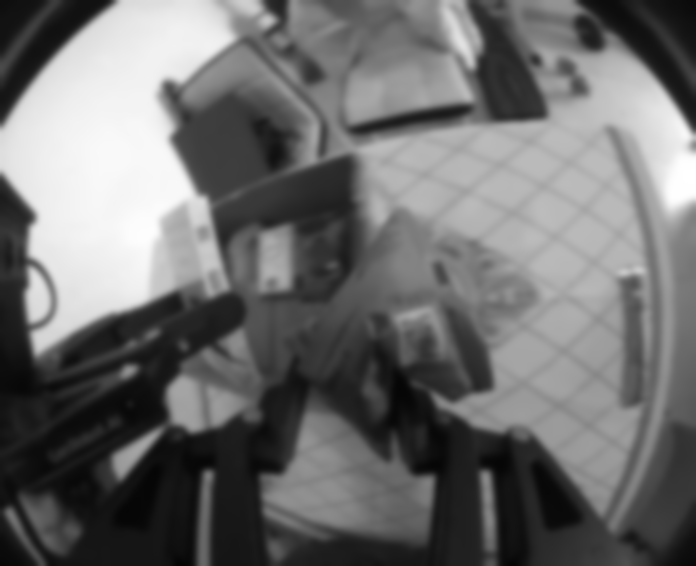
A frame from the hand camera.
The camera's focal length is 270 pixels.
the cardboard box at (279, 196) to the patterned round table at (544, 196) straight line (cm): 33.9
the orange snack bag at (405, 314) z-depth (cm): 8.9
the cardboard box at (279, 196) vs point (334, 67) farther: point (334, 67)
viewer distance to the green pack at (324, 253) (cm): 31.6
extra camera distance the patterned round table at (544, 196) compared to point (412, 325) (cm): 15.8
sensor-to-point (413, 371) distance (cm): 8.9
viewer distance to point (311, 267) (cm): 31.8
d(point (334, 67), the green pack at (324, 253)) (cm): 93.3
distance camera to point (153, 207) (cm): 67.6
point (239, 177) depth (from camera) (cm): 78.6
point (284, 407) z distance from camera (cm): 8.7
